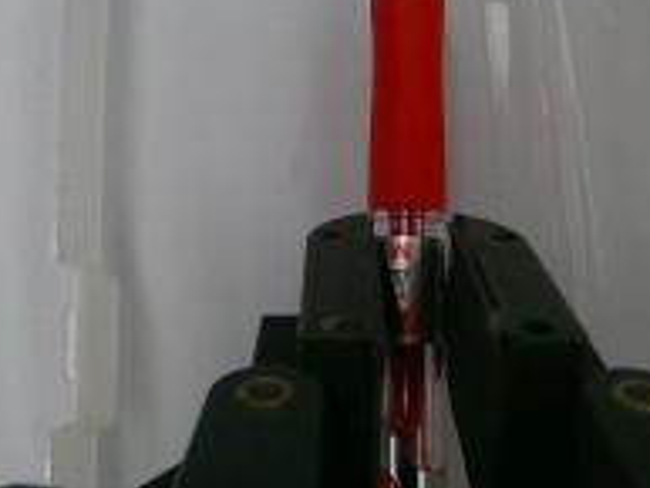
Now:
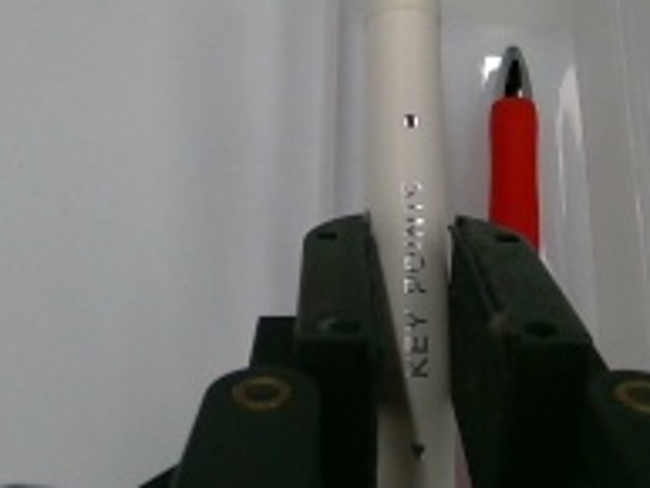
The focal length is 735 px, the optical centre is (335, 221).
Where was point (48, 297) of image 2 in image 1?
out of view
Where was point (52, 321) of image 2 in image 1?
out of view
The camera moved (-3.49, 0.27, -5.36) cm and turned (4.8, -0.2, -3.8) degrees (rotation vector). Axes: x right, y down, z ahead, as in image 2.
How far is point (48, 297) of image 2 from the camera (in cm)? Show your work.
Same point in image 1: out of view, so can't triangulate
Depth by eye ≈ 15.9 cm
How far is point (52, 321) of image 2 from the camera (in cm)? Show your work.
Same point in image 1: out of view, so can't triangulate
Depth by eye ≈ 15.8 cm
